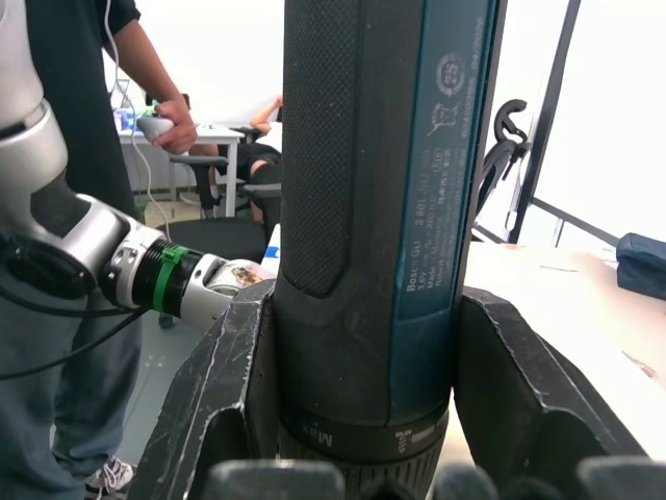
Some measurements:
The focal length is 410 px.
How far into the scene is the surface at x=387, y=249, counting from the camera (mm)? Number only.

65

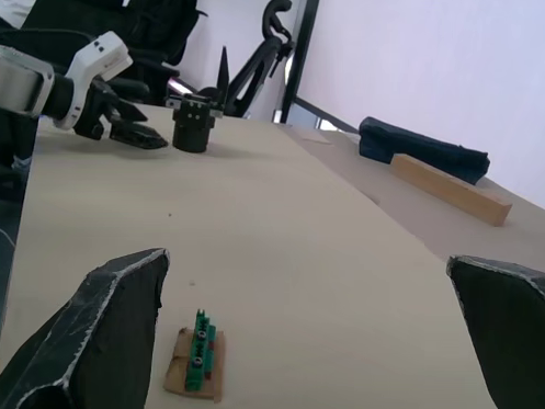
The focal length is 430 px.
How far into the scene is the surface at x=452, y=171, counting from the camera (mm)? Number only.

768

